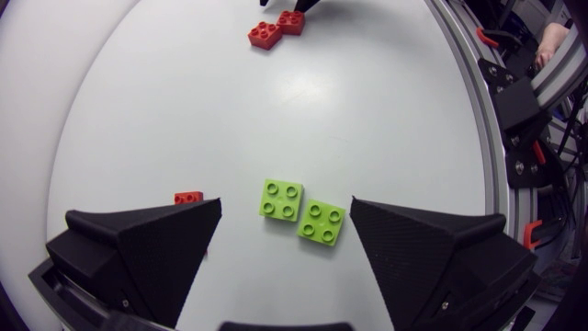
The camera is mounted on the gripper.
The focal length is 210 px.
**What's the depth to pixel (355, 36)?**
Approx. 23.5 centimeters.

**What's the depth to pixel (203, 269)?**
Approx. 17.2 centimeters.

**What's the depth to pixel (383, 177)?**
Approx. 17.5 centimeters.

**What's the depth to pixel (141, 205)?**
Approx. 20.6 centimeters.

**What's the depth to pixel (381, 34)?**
Approx. 23.1 centimeters.

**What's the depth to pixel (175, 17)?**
Approx. 33.7 centimeters.

